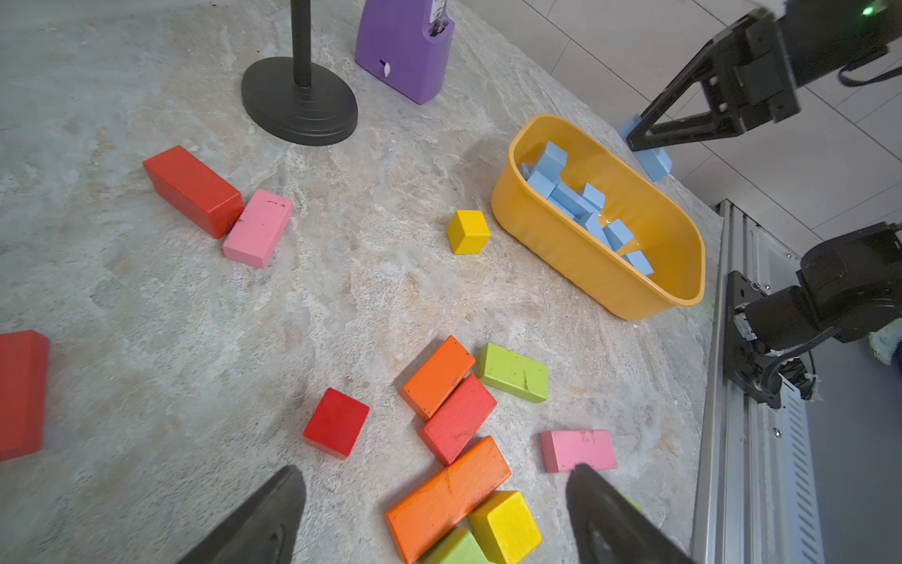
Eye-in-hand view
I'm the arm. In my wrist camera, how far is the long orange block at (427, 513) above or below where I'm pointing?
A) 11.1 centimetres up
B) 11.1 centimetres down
B
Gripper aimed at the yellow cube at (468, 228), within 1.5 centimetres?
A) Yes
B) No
B
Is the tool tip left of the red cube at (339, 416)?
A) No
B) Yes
A
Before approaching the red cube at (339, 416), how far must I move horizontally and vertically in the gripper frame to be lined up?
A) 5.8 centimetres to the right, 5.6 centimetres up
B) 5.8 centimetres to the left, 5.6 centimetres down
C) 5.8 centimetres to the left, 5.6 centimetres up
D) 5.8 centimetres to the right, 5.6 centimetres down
B
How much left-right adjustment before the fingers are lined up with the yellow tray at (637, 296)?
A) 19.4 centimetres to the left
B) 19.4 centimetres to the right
B
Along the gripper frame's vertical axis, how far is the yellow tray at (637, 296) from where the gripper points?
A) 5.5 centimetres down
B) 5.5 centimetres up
A
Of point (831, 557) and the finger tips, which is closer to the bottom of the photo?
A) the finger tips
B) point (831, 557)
B
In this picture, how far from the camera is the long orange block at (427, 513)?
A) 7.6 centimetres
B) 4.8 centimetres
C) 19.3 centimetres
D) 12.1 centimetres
C
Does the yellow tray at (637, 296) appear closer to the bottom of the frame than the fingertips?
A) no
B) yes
A
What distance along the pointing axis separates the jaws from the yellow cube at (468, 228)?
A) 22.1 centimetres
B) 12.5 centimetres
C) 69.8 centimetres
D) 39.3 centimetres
A
